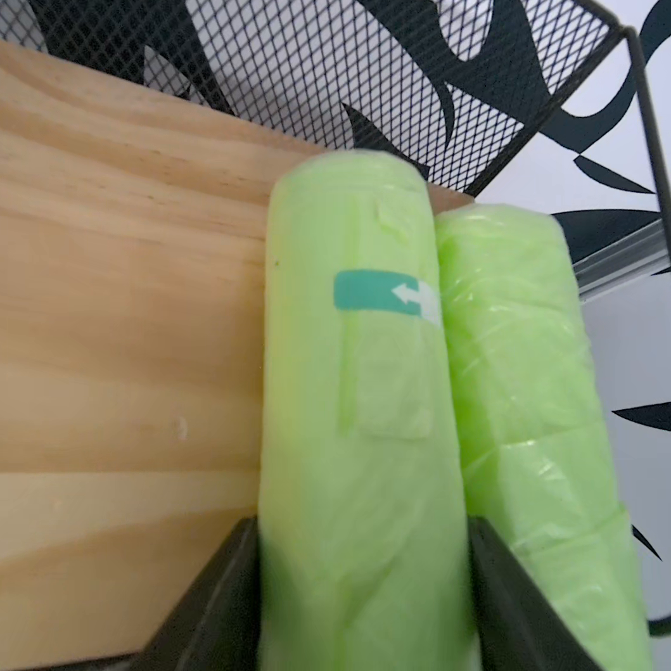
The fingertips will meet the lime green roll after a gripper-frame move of 0.3 cm left, 3.3 cm up and 0.3 cm forward.
